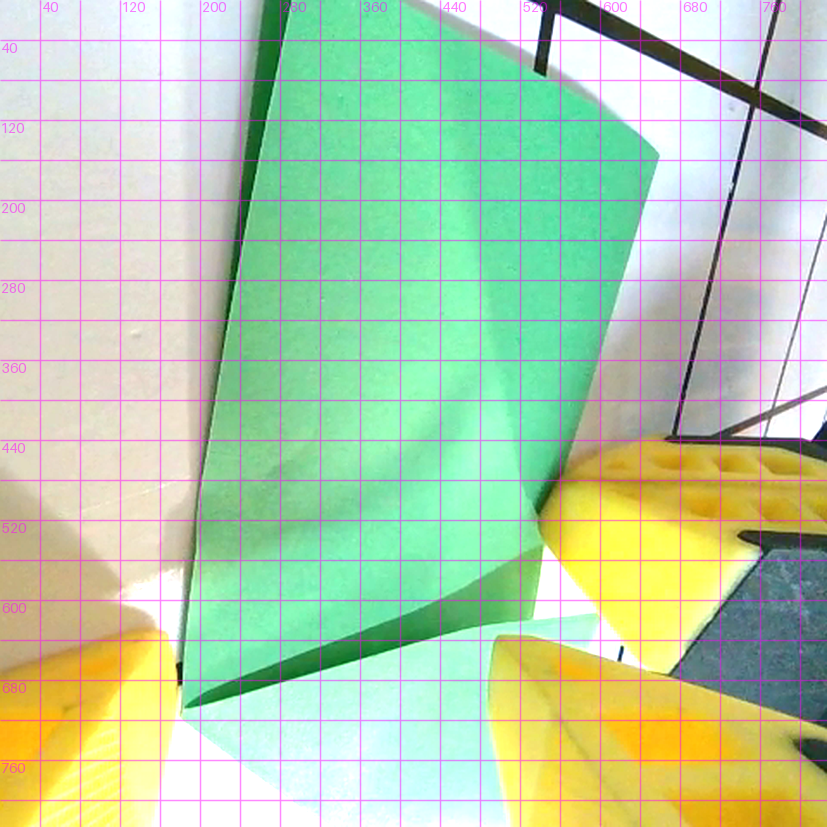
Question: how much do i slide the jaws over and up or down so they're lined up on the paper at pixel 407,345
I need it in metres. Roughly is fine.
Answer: right by 0.01 m and up by 0.03 m

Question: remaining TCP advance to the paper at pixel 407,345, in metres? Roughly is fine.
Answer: roughly 0.03 m

